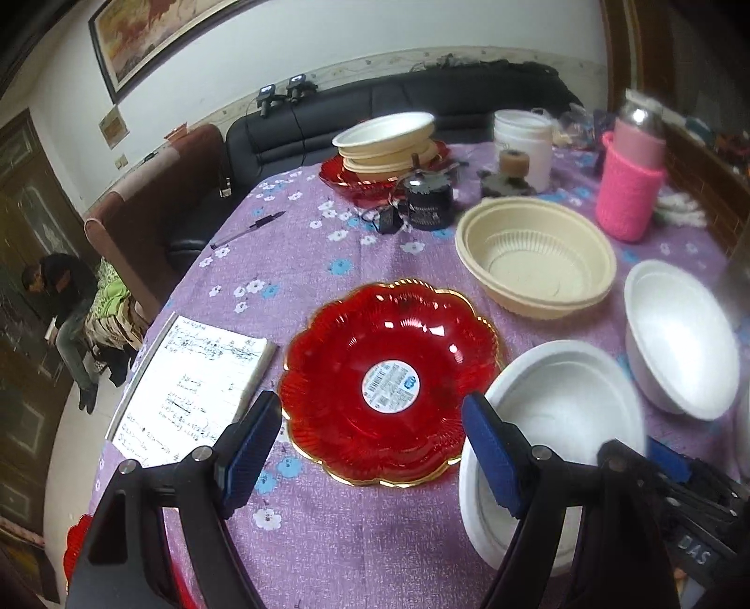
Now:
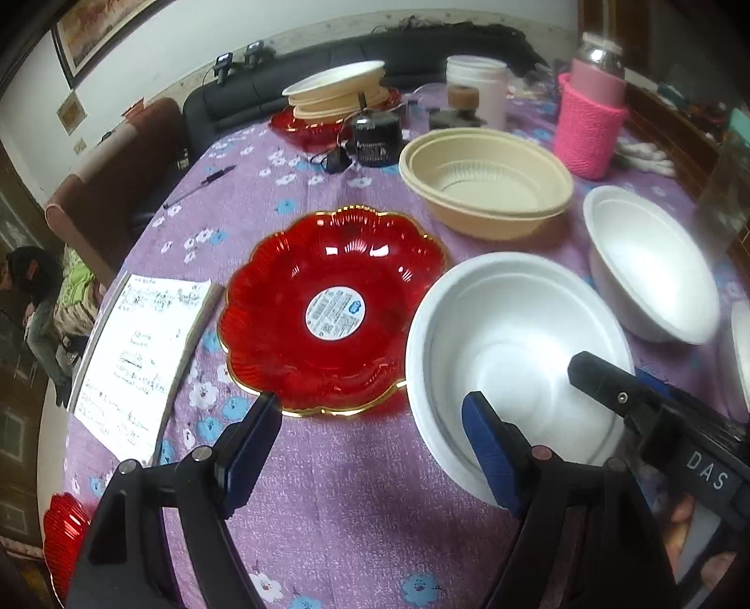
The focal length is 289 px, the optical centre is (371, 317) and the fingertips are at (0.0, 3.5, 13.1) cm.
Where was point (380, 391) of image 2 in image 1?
[433, 467]
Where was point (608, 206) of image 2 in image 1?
[646, 280]
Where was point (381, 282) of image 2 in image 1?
[434, 359]
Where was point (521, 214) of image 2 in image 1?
[570, 304]
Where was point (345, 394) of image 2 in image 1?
[400, 467]
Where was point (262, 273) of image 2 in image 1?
[321, 342]
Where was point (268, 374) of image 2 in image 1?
[326, 441]
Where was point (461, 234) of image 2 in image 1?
[510, 312]
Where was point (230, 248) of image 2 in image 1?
[283, 303]
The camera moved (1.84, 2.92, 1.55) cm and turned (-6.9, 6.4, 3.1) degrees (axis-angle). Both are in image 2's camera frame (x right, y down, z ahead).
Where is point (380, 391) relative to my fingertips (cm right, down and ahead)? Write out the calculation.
In image 1: (433, 467)
Lens distortion: too large to triangulate
Estimated depth ≈ 14.7 cm
Right of the camera = (x - centre x) · depth / focal length = (380 - 371) · 14.7 / 289 = 0.5 cm
Down from the camera = (y - centre y) · depth / focal length = (391 - 317) · 14.7 / 289 = 3.8 cm
Offset = (right, down, depth) - fingertips = (0.5, 3.8, 14.7) - (0.0, 3.5, 13.1) = (0.5, 0.3, 1.6) cm
Would closing now pinch that exact spot? maybe
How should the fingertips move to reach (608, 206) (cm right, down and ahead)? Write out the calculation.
In image 1: (646, 280)
Lens distortion: too large to triangulate
Estimated depth ≈ 17.0 cm
Right of the camera ≈ 20.1 cm
Down from the camera ≈ -9.4 cm
Offset = (right, down, depth) - fingertips = (20.1, -9.4, 17.0) - (0.0, 3.5, 13.1) = (20.1, -12.9, 3.9) cm
Would closing now pinch that exact spot? no
